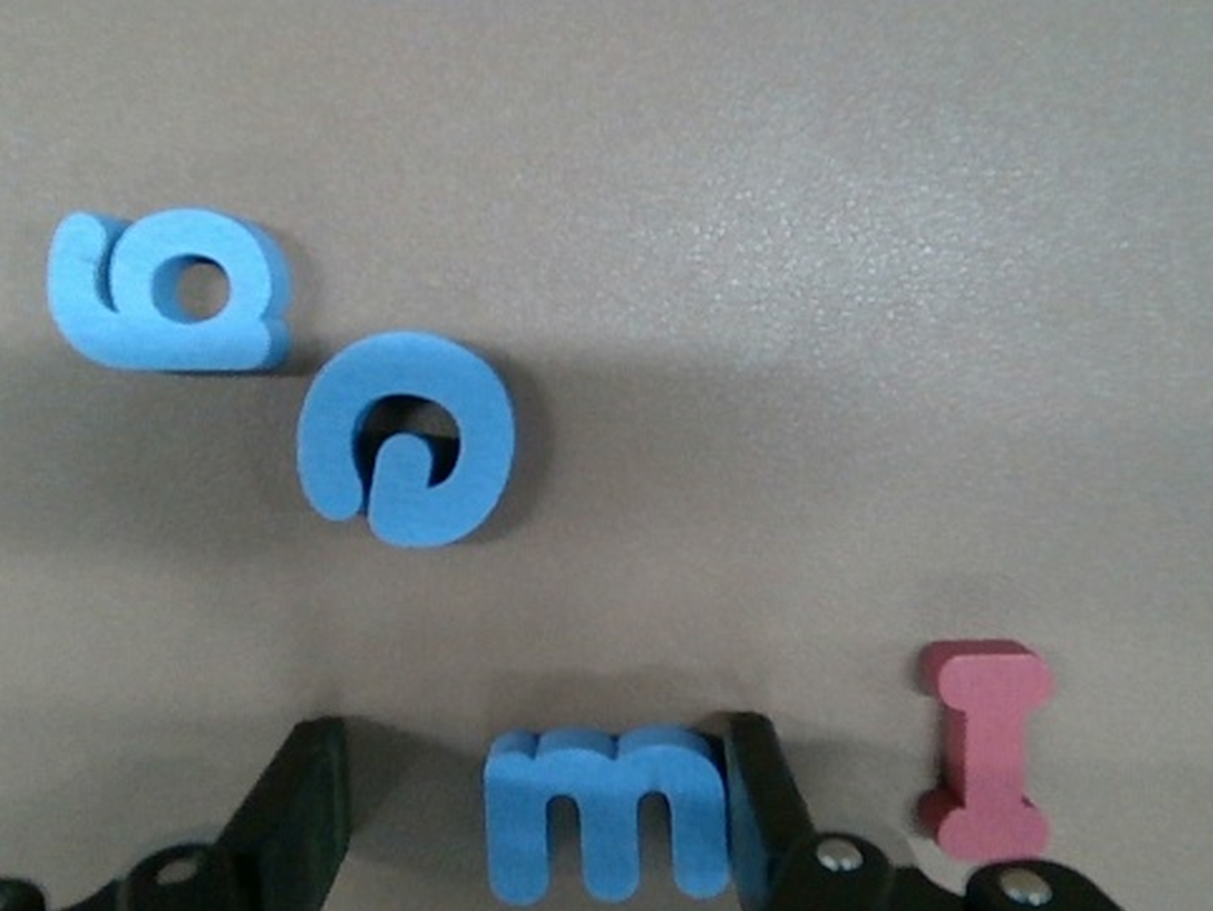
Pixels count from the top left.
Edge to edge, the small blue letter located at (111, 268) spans 0.023 meters.
